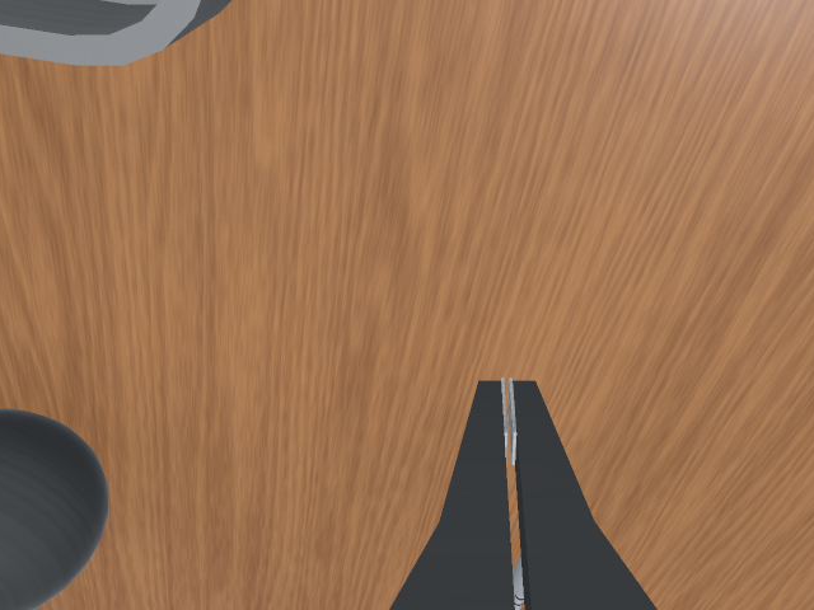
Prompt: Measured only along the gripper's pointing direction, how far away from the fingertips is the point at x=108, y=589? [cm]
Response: 6.0 cm

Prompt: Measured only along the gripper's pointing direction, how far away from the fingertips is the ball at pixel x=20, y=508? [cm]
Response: 1.4 cm

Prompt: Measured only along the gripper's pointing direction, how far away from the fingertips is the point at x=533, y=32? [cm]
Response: 3.0 cm

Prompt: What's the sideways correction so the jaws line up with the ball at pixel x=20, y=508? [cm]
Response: Left 11.8 cm

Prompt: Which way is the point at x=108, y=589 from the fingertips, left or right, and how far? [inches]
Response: Left 5.7 in

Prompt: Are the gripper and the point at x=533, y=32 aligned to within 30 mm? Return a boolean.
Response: False

